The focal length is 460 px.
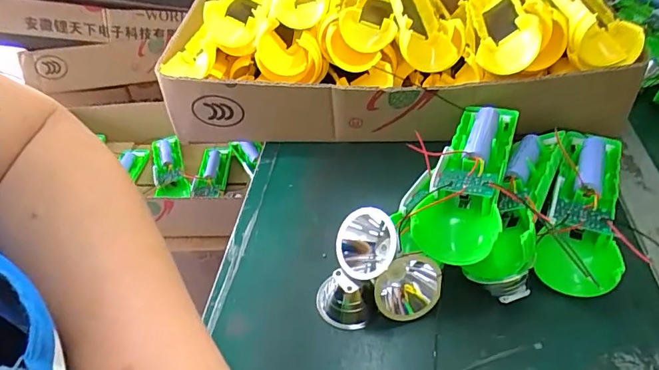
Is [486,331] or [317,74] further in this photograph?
[317,74]

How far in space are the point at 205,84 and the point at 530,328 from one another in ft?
1.01

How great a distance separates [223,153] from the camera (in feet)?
2.40

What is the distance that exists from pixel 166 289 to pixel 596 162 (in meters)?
0.32

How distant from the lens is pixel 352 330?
0.30 metres

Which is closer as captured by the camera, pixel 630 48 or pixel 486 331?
pixel 486 331

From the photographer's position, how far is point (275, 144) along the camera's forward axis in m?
0.44

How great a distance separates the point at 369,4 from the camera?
53.2 centimetres

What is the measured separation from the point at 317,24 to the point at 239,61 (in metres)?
0.08

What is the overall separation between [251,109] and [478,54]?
203 millimetres

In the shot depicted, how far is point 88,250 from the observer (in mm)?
204

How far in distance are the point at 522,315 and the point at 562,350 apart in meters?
0.03

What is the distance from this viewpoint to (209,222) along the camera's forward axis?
60.0 cm

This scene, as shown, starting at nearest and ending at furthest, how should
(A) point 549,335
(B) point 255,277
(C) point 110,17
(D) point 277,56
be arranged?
(A) point 549,335, (B) point 255,277, (D) point 277,56, (C) point 110,17

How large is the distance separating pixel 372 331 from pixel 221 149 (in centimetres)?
50.2

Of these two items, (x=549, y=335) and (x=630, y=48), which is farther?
(x=630, y=48)

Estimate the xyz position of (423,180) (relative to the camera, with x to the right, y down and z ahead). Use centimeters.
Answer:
(6.9, -0.4, 34.1)

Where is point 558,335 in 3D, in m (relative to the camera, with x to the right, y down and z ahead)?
(0.140, 0.093, 0.286)

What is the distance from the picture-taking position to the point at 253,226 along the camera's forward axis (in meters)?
0.36

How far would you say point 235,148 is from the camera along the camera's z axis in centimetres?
73.6

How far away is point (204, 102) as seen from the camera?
0.41 meters

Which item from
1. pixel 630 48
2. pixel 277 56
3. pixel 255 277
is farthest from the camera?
pixel 277 56

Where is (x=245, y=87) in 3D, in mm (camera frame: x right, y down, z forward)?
(-71, -83, 394)
